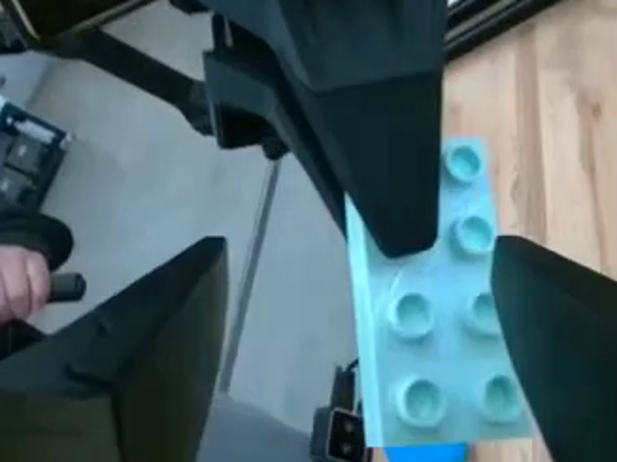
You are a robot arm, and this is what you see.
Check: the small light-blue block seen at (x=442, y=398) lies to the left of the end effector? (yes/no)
No.

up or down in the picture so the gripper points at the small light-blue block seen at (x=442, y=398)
down

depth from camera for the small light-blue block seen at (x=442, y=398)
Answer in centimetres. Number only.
11.6

